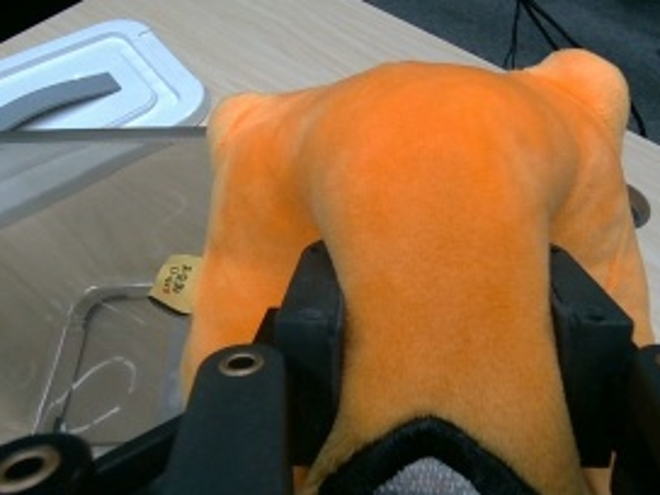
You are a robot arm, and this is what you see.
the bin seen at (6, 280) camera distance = 39 cm
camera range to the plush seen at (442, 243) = 8 cm
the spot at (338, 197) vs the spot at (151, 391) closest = the spot at (338, 197)
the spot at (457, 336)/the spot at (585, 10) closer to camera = the spot at (457, 336)
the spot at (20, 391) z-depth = 35 cm
